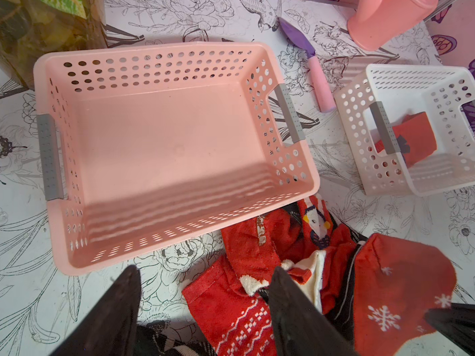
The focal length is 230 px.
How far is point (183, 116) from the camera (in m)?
0.343
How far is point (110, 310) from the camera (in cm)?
6.9
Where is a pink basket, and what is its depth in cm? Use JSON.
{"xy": [173, 155], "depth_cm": 32.4}
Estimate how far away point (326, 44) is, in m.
0.492
